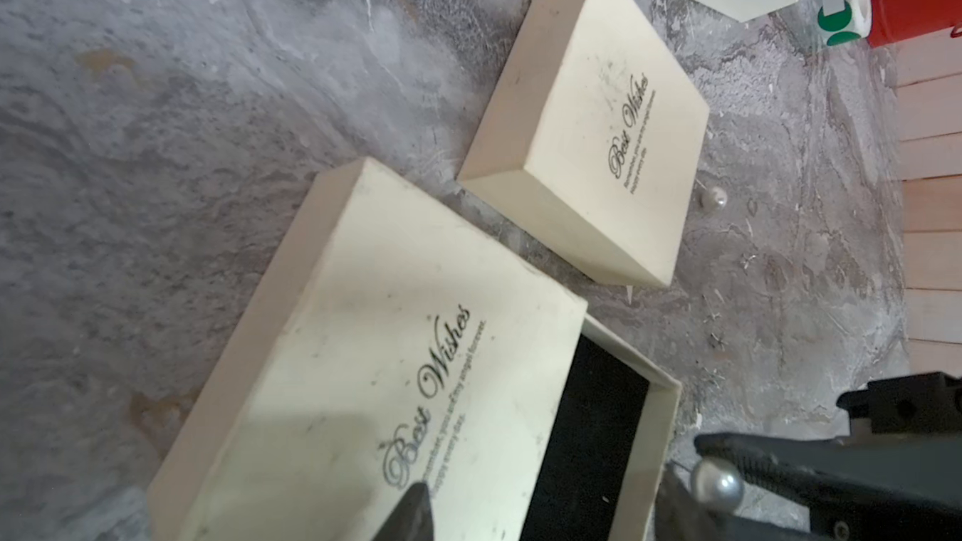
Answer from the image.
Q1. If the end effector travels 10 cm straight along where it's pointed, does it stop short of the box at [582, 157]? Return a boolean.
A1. False

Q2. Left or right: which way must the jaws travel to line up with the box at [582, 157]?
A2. Right.

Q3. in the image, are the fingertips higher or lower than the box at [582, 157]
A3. Lower.

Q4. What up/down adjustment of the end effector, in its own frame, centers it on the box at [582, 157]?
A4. 3.9 cm up.

